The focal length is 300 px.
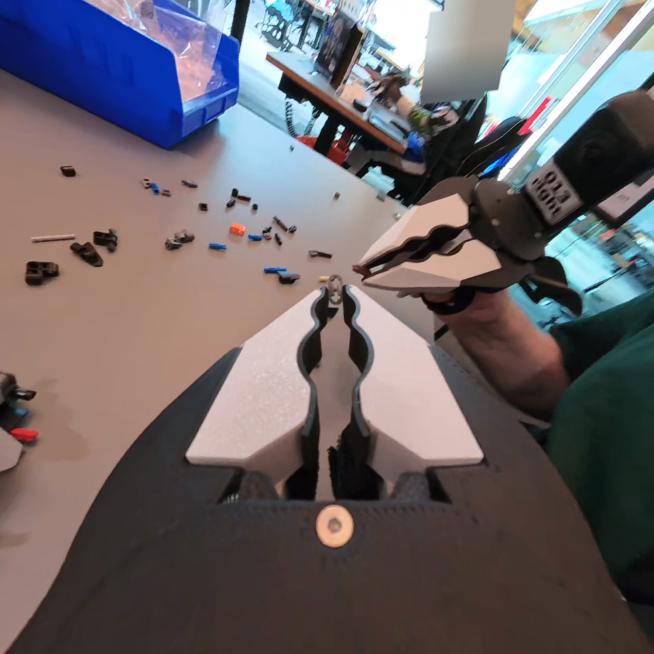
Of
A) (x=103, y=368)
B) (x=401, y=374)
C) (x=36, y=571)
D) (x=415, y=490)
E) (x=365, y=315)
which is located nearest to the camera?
(x=415, y=490)

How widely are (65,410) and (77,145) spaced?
0.927 feet

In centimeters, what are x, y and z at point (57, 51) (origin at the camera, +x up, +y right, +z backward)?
(27.5, -26.7, -30.1)

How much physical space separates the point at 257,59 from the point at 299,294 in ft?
16.125

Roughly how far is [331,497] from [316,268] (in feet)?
0.781

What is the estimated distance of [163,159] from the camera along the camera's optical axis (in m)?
0.351

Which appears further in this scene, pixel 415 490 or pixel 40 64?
pixel 40 64

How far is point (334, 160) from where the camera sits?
214.3cm

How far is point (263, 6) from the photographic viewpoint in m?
4.682

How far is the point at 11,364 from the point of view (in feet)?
0.563

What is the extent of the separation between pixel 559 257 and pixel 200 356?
14.306 ft

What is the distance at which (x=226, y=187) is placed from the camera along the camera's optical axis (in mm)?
373

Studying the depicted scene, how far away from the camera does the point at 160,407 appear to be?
190mm

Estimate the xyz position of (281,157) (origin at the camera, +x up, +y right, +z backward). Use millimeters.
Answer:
(290, -74, -503)

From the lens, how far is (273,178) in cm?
44.1

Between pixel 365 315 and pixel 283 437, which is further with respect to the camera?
pixel 365 315

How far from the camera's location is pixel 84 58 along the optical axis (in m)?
0.301

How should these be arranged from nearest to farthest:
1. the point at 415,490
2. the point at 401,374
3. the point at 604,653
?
1. the point at 604,653
2. the point at 415,490
3. the point at 401,374

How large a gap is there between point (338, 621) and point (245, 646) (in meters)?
0.012

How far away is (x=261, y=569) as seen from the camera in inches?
1.80

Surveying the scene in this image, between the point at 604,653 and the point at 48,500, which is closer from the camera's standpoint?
the point at 604,653

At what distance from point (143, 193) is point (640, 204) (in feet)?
3.400

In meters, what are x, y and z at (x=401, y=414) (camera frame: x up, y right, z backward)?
(-0.021, 0.019, -0.073)
